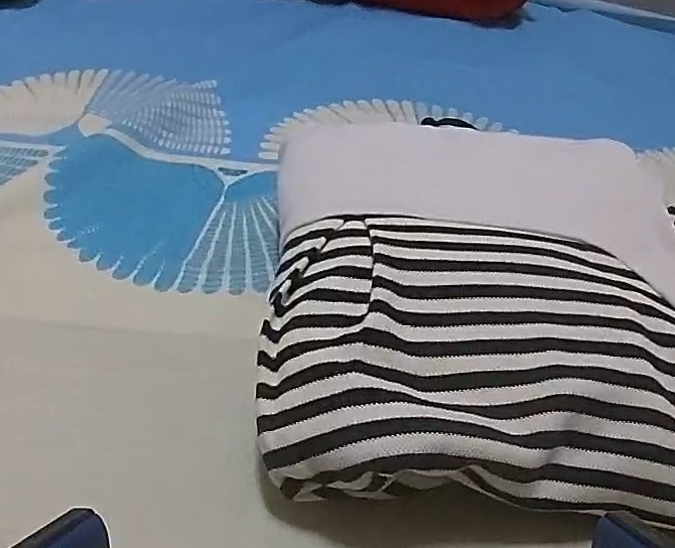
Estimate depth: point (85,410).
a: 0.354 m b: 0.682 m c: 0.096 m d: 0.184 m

a

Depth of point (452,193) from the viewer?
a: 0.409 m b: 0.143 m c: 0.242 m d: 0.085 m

a

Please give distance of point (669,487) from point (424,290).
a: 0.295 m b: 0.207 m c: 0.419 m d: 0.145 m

d

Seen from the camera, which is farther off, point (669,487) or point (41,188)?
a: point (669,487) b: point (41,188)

b

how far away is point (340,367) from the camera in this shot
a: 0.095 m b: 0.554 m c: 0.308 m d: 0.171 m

c

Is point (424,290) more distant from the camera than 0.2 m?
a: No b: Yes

b

